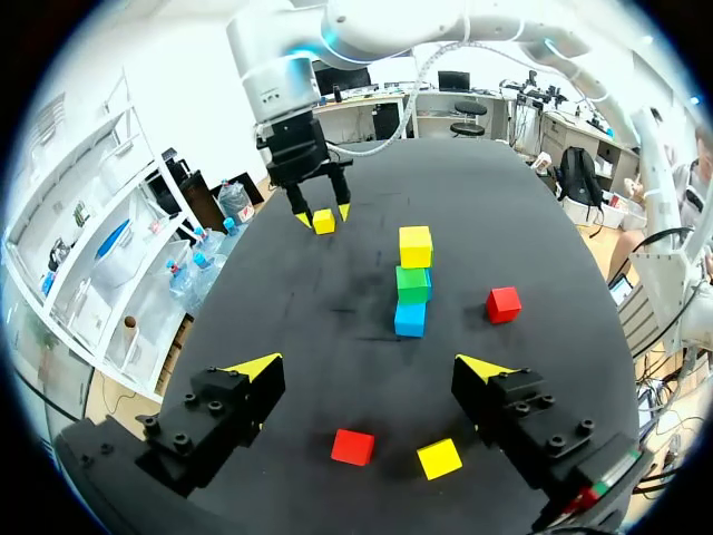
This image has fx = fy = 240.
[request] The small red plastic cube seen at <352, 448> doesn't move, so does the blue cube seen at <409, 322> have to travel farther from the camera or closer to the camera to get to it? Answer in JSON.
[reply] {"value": "closer"}
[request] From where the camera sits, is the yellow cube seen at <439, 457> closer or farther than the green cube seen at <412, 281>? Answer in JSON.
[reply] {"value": "closer"}
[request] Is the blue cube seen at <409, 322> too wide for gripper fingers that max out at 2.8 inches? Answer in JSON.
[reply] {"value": false}
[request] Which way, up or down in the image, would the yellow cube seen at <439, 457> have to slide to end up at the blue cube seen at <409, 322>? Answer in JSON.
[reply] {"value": "up"}
